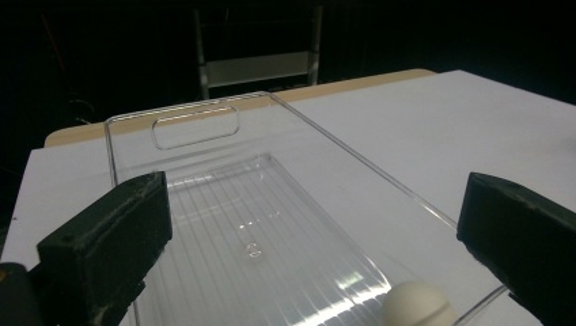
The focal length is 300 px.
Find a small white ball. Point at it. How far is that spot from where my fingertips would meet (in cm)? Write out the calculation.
Where the fingertips would meet: pixel (314, 180), depth ≈ 11.2 cm
Small white ball: pixel (415, 303), depth ≈ 15.7 cm
Forward = object depth − fingertip depth = 15.7 − 11.2 = 4.5 cm
Right of the fingertips ≈ 5.8 cm
Down from the fingertips ≈ 6.9 cm
Total distance = √(forward² + right² + down²) = √(4.5² + 5.8² + 6.9²) = 10.1 cm
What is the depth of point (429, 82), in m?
0.60
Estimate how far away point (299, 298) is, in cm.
20.2
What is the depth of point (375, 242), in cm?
24.6
